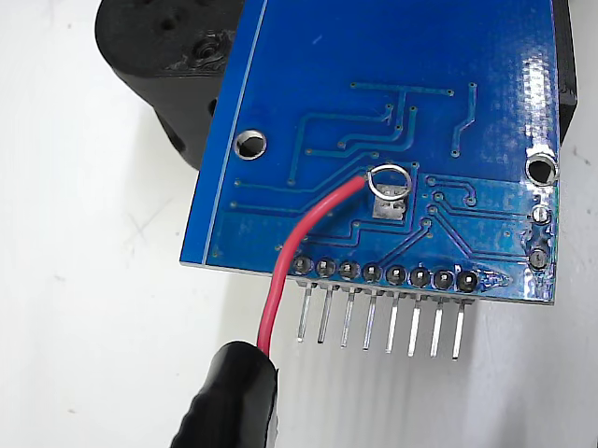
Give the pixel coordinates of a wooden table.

I can't find the wooden table in this picture.

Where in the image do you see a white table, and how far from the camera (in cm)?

(85,281), 23.7 cm

